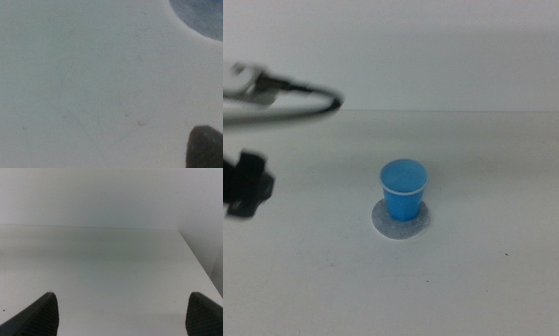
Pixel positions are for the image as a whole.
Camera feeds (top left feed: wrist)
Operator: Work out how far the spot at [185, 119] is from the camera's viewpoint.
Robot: 0.332 meters
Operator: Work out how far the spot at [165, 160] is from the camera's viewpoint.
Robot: 0.323 meters
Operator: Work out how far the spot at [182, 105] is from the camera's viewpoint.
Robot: 0.334 meters
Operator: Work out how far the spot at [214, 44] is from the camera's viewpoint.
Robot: 0.349 meters
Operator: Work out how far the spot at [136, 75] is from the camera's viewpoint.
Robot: 0.337 meters
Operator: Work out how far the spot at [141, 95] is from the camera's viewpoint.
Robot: 0.334 meters
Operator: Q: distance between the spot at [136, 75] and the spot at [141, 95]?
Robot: 0.015 meters
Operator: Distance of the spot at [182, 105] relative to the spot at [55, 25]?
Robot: 0.112 meters
